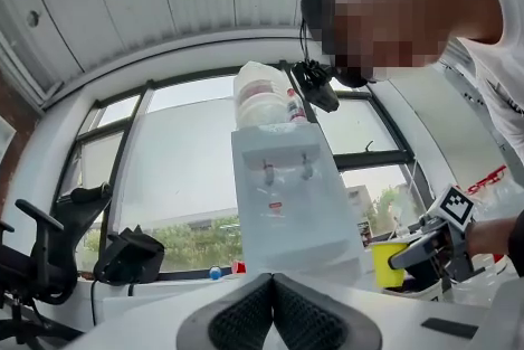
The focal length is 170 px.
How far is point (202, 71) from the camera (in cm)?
170.8
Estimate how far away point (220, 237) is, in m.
1.029
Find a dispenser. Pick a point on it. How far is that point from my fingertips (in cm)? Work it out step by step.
Where the fingertips would meet: at (279, 269), depth ≈ 11.0 cm
Dispenser: at (283, 204), depth ≈ 44.9 cm
Ahead = object depth − fingertip depth = 44.9 − 11.0 = 33.9 cm
Right of the fingertips ≈ 3.3 cm
Down from the fingertips ≈ -2.2 cm
Distance = √(ahead² + right² + down²) = √(33.9² + 3.3² + (-2.2)²) = 34.1 cm
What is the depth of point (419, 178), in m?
1.206
